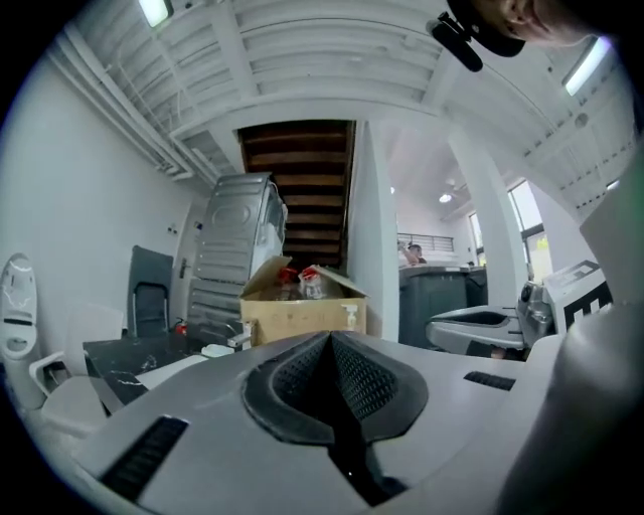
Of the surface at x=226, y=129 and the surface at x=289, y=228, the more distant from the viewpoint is the surface at x=289, y=228.
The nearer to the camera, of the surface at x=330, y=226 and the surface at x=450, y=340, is the surface at x=450, y=340.
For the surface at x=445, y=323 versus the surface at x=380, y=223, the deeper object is the surface at x=380, y=223.
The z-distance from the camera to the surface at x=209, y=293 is 83.6 cm.
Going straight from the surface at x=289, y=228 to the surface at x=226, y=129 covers 150.0 cm.
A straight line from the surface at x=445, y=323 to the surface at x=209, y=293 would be 113.8 cm long.
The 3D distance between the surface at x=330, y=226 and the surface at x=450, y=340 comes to 210.0 cm.
